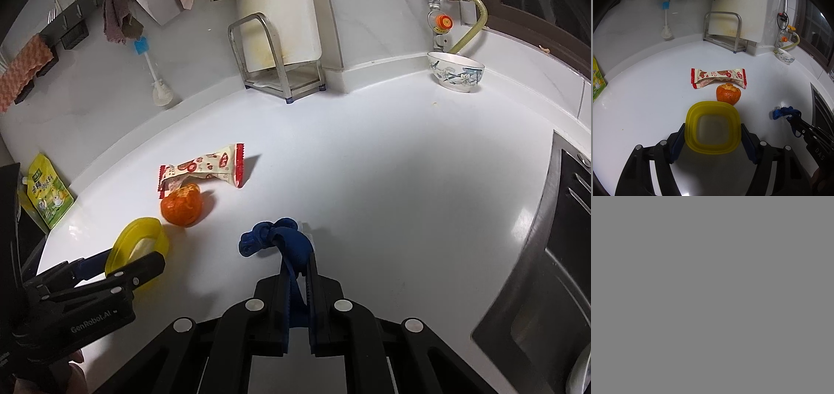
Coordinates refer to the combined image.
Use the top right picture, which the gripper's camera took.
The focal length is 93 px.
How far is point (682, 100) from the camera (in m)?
0.165
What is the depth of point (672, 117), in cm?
14.2
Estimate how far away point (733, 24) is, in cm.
25.3
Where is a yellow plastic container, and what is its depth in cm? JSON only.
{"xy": [713, 128], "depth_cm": 13.6}
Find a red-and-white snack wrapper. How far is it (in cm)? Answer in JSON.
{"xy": [719, 77], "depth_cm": 16.9}
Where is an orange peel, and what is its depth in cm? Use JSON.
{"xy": [728, 94], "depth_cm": 14.5}
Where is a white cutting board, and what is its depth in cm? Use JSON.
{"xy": [733, 24], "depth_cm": 25.1}
